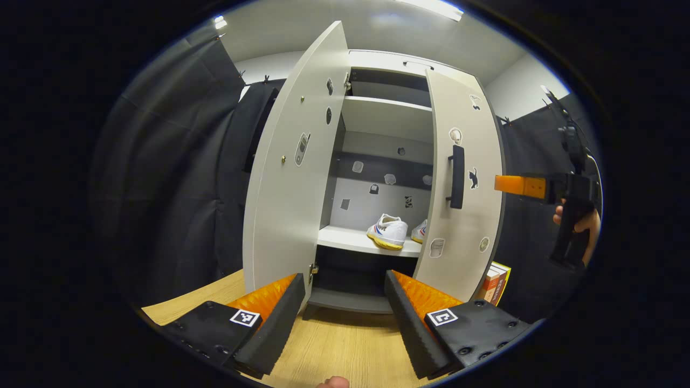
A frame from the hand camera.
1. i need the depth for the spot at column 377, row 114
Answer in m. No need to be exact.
0.53
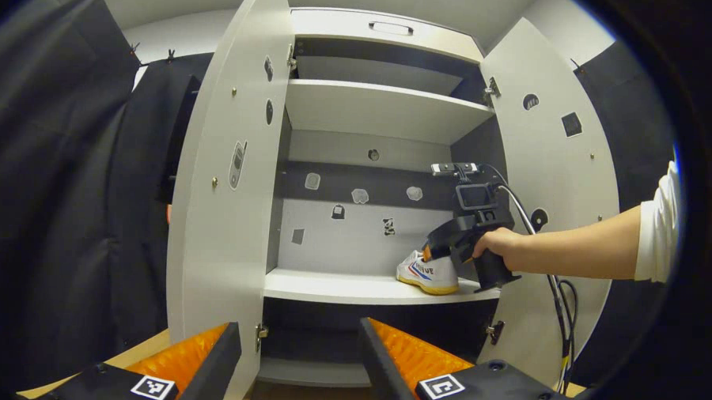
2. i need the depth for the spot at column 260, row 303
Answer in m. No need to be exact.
0.36
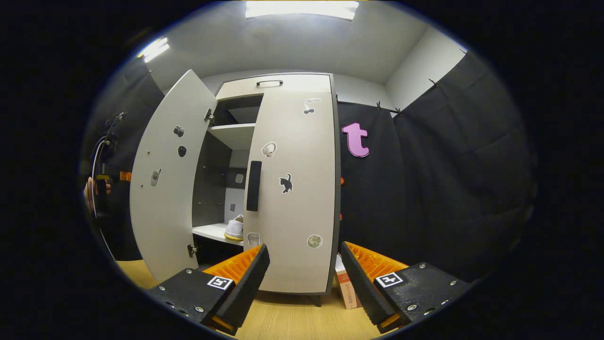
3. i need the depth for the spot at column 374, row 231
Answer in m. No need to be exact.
0.77
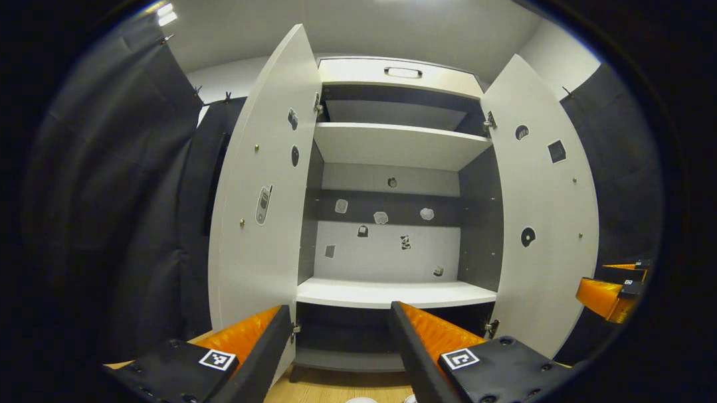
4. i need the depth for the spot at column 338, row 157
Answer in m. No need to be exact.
0.72
